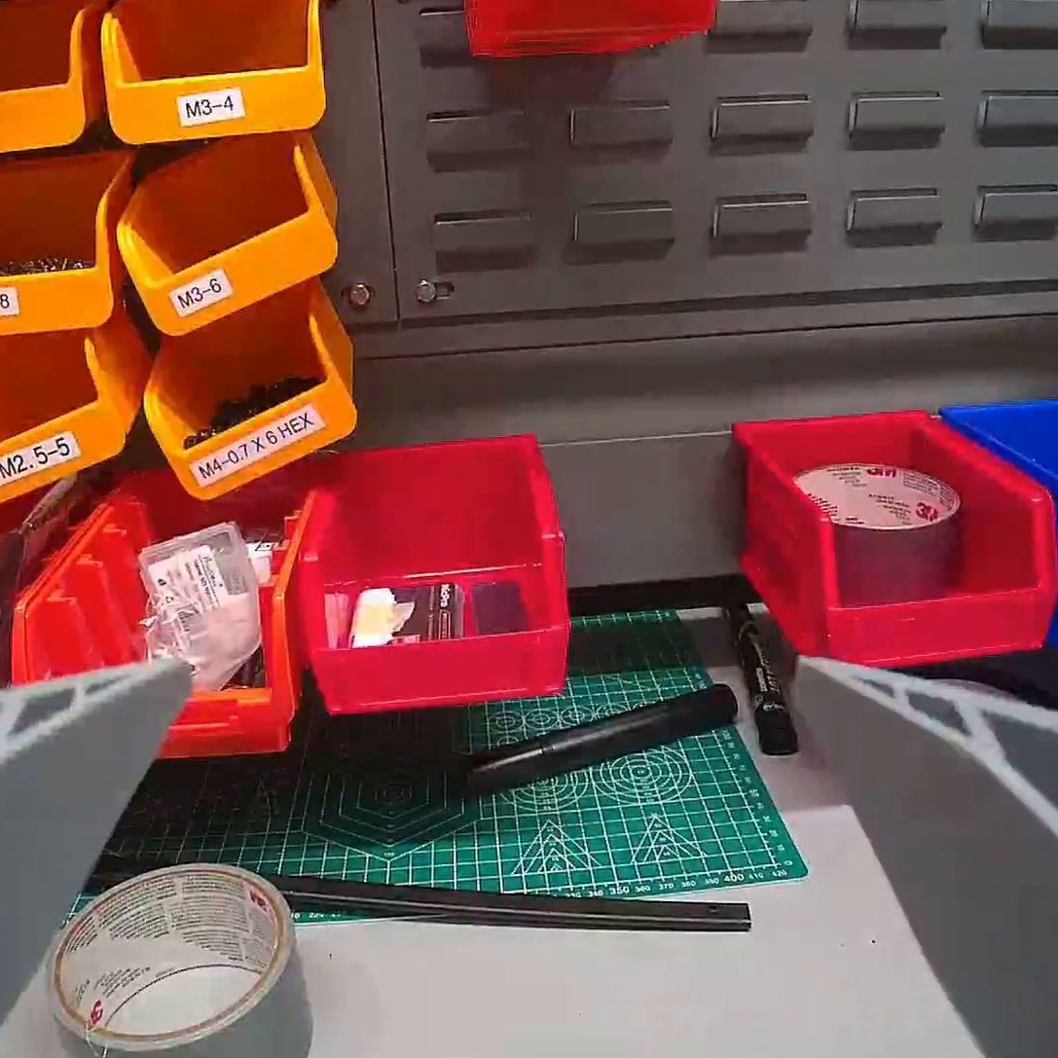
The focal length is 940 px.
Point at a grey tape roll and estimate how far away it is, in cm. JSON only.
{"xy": [172, 982], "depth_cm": 34.5}
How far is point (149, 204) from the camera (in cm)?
43.8
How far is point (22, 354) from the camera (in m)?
0.459
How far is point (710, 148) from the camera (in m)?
0.479
